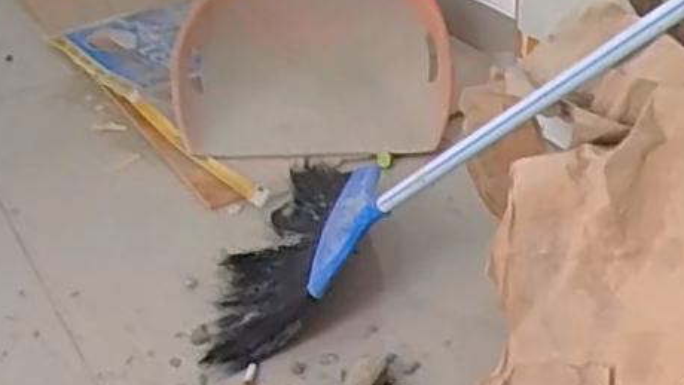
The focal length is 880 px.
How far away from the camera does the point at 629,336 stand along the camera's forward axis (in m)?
0.69

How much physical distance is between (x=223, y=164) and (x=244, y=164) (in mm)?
30

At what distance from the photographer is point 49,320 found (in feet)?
3.39

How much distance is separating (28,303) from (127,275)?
0.378 feet

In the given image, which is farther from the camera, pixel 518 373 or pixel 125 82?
pixel 125 82

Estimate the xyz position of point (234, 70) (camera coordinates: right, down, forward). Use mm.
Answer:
(-174, -198, 1425)

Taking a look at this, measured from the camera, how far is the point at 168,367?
0.96 m

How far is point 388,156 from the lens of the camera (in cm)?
126.1

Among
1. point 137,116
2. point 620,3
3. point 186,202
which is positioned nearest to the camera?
point 620,3

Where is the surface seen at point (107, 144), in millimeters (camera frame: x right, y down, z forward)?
(-356, -74, 1356)

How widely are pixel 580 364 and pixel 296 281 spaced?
388mm

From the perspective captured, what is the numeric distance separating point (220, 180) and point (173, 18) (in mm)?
587

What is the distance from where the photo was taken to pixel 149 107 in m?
1.39

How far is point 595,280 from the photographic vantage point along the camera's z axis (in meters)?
0.71

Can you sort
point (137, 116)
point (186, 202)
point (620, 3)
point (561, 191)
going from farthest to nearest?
point (137, 116)
point (186, 202)
point (620, 3)
point (561, 191)

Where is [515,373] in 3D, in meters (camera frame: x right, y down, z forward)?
(0.145, 0.151, 0.737)

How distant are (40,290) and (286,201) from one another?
0.32m

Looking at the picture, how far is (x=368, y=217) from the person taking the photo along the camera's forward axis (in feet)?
3.24

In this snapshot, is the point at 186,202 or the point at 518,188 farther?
the point at 186,202

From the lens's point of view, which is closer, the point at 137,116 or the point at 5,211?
the point at 5,211

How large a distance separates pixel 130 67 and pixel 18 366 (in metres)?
0.66

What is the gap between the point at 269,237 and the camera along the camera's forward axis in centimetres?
110.6

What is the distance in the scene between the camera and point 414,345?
96.6 centimetres
